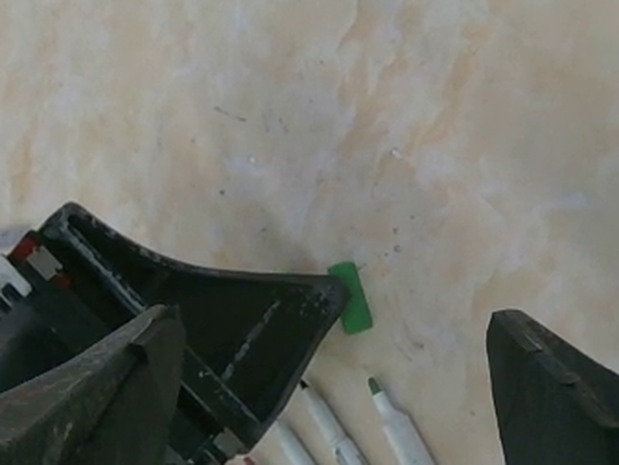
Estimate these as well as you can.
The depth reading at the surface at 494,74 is 27.0cm.
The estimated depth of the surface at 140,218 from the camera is 41.4cm.
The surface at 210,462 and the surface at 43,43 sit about 34.7cm from each other.
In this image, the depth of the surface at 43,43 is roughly 48.0cm.
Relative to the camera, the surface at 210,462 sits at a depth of 23.2cm.
